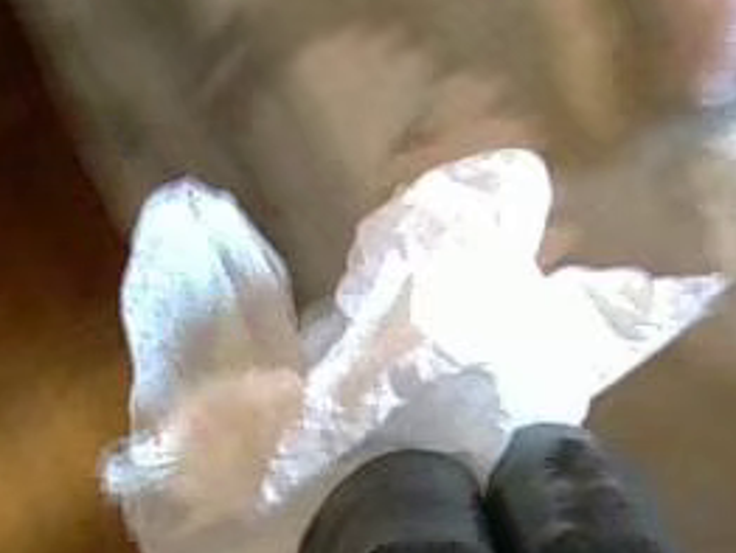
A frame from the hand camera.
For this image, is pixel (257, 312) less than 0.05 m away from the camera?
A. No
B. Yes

A

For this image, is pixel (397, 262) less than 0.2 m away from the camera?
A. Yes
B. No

A

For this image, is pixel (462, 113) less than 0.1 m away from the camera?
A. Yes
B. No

B

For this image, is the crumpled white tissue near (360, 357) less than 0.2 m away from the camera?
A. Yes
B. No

A

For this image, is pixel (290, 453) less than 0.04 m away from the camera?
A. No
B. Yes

A

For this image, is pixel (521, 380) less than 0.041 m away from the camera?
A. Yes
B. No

B

